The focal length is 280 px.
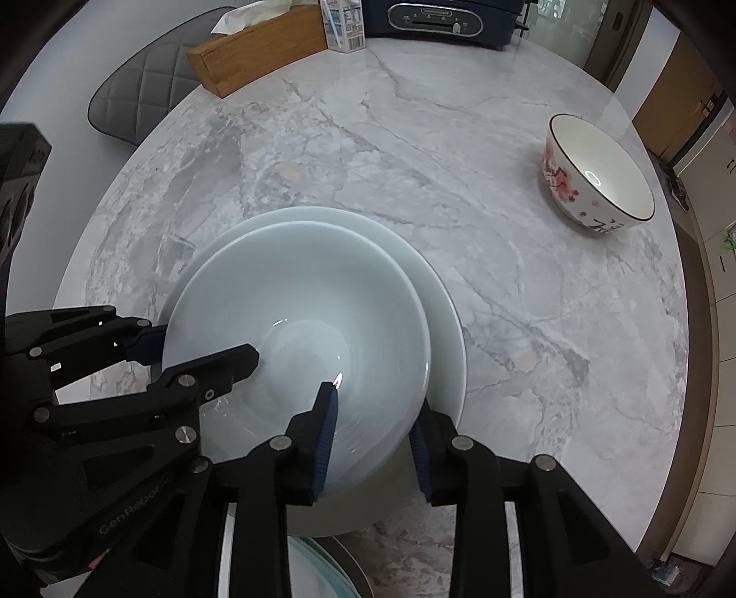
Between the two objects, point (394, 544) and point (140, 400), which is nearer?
point (140, 400)

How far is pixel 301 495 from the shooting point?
6.3cm

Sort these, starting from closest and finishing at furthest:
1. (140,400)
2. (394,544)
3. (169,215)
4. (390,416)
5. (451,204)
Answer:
1. (140,400)
2. (390,416)
3. (394,544)
4. (451,204)
5. (169,215)

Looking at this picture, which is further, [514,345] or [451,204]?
[451,204]

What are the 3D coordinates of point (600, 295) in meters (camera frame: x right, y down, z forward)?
(0.190, -0.019, 0.174)

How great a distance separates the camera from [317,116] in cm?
23.9

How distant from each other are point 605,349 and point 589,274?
0.063 metres

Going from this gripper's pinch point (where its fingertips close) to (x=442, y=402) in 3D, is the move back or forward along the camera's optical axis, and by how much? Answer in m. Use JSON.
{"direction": "back", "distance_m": 0.024}

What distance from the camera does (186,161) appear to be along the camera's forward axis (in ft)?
0.791

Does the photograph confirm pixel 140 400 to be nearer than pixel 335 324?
Yes

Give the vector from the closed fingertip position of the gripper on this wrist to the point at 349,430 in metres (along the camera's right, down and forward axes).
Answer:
(-0.010, 0.013, -0.011)

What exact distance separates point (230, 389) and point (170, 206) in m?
0.233

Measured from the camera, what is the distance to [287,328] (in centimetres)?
14.9

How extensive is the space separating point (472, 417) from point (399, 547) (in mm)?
100

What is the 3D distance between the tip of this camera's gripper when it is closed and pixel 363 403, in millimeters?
5

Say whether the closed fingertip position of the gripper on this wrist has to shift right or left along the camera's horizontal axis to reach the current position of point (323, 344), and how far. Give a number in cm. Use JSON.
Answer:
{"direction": "left", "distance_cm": 2.5}

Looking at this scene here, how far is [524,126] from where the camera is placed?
0.226 metres

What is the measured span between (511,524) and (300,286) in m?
0.205

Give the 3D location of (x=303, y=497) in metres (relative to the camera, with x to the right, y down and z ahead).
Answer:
(-0.018, 0.048, 0.063)

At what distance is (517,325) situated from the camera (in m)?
0.173

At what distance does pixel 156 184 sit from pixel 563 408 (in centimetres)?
45.5

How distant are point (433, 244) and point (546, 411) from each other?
5.57 inches

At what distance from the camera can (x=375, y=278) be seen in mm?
121

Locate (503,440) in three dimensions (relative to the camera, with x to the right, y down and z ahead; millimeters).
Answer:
(86, 78, 154)

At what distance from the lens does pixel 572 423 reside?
152mm

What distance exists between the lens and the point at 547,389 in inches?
6.30

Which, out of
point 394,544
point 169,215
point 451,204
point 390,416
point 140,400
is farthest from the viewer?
point 169,215
